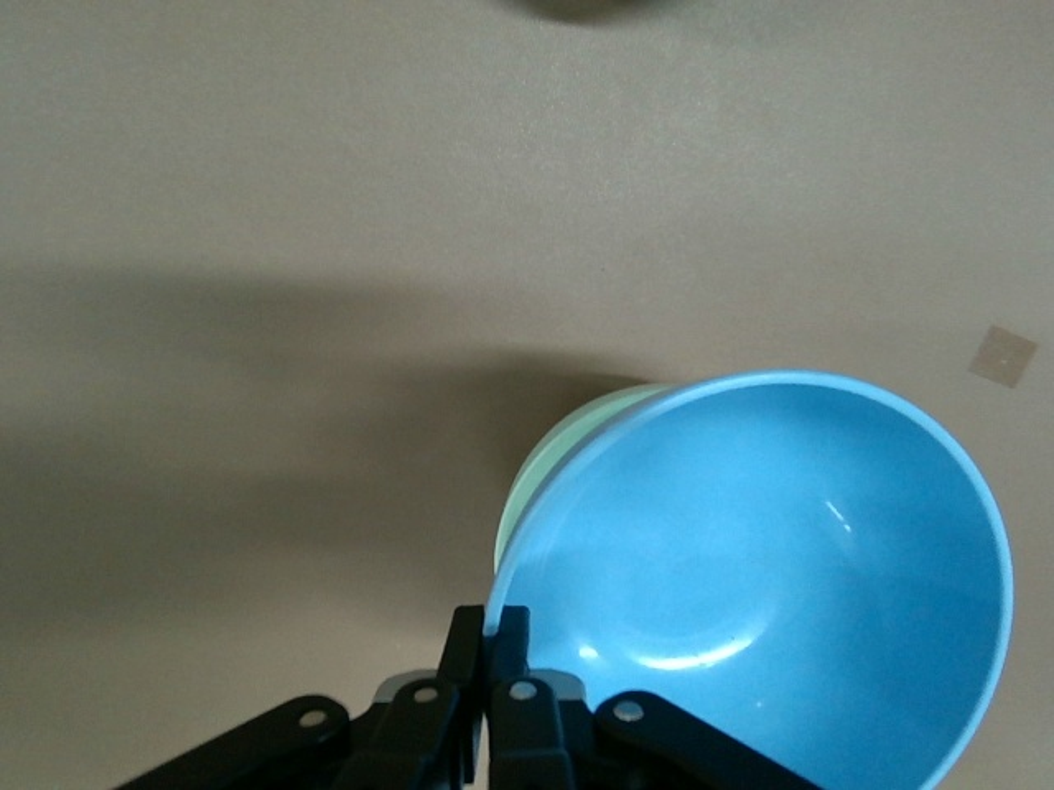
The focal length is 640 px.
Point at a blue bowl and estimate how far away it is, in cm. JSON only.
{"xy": [766, 550], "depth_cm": 18.3}
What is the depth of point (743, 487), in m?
0.177
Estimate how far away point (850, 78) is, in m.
0.259
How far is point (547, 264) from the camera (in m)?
0.264
